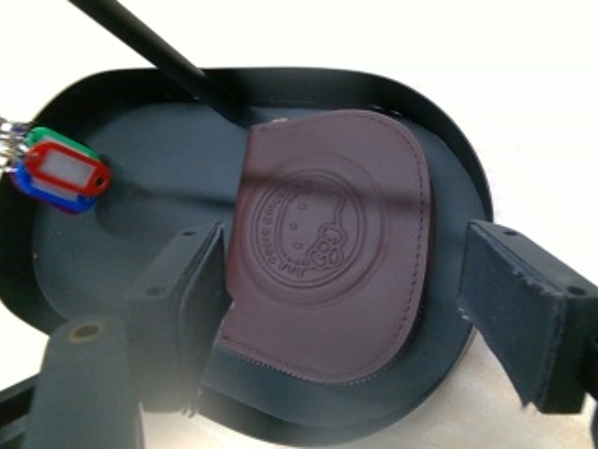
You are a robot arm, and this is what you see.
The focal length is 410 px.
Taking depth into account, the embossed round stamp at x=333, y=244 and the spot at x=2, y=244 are 22.7 cm apart.
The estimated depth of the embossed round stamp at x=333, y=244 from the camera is 15.8 cm.
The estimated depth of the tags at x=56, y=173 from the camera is 21.9 cm.
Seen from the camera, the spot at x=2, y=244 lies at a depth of 26.1 cm.
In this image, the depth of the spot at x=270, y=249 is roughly 16.9 cm.
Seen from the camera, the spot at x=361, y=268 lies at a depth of 15.2 cm.
